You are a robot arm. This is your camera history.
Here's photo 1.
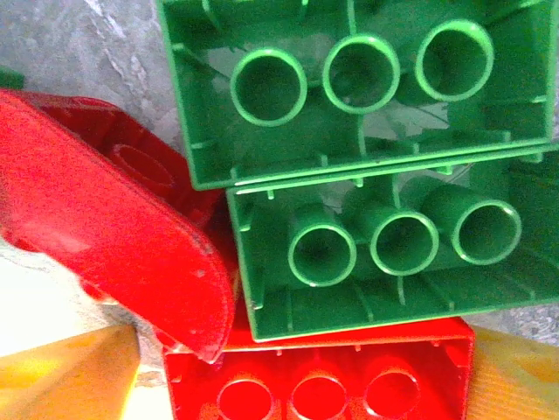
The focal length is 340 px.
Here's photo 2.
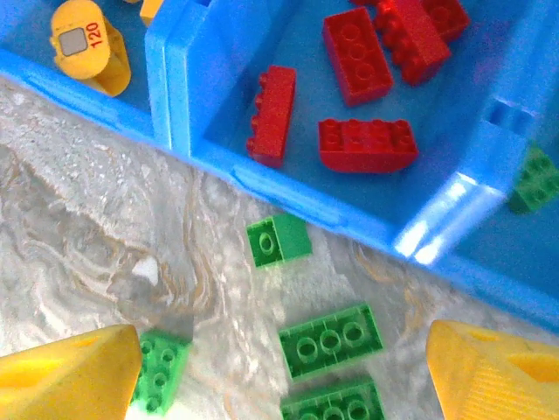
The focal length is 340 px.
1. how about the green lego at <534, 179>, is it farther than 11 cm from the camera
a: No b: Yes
b
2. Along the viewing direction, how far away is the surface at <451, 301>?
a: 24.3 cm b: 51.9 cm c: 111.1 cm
a
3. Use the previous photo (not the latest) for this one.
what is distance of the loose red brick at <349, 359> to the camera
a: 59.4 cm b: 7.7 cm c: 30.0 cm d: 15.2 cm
b
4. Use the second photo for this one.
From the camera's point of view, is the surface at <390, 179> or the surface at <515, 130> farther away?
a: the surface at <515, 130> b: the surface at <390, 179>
b
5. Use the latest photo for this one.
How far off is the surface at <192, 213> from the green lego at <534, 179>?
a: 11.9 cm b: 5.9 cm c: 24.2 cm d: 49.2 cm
c
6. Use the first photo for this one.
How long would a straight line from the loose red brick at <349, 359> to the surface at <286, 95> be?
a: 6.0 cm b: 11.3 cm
a
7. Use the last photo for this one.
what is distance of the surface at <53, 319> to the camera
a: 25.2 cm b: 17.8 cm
a
